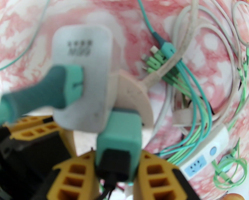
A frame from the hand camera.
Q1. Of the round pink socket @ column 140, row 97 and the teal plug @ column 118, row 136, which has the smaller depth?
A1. The teal plug, I think.

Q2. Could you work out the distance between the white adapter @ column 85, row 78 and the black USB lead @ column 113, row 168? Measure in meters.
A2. It comes to 0.046 meters.

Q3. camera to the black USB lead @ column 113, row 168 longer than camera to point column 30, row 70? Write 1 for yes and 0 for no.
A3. 0

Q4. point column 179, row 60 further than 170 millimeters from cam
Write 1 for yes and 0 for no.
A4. 0

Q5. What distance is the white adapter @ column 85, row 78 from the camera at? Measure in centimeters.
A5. The camera is 6.2 centimeters from the white adapter @ column 85, row 78.

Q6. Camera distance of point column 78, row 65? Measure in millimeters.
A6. The depth is 61 millimeters.

